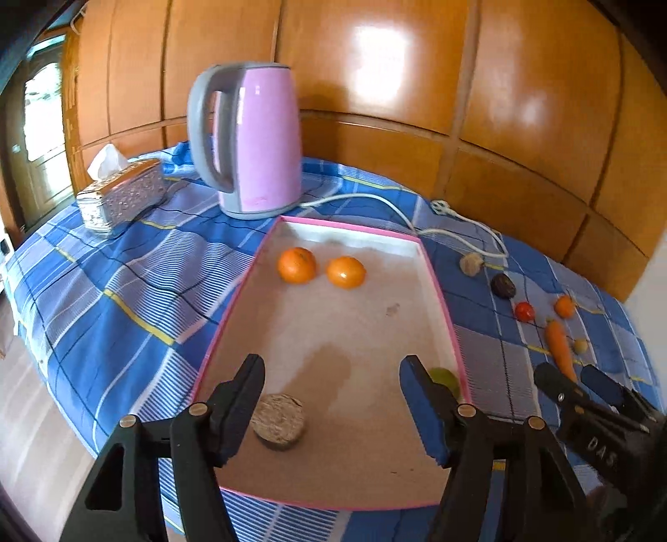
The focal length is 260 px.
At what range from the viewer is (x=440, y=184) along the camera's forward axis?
0.47 metres

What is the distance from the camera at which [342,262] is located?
0.27 m

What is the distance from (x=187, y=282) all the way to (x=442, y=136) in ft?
1.65

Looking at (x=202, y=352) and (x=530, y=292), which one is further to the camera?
(x=530, y=292)

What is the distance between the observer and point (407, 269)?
312 mm

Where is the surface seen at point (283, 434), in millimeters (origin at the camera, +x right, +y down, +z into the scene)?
(-28, 84, 132)

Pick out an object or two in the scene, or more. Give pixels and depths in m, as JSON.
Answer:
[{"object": "brown round slice", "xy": [278, 421], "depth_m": 0.137}, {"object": "green fruit", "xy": [448, 377], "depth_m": 0.169}, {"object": "silver tissue box", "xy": [121, 194], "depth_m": 0.312}, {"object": "pink kettle", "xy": [250, 142], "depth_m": 0.291}, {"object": "pink-rimmed tray", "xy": [429, 277], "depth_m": 0.271}]

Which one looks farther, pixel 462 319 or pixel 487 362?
pixel 462 319

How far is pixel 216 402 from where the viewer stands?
2.98 inches

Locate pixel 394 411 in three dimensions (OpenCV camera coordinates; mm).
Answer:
(48, 91, 176)

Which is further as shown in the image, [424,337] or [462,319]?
[462,319]

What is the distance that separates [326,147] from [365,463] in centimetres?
54.0

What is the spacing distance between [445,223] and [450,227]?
0.85 inches

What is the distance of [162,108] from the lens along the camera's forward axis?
477 mm

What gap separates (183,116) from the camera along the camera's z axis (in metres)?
0.49

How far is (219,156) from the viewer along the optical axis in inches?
11.71

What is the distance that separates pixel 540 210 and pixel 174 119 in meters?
0.96

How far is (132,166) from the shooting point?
0.33 meters
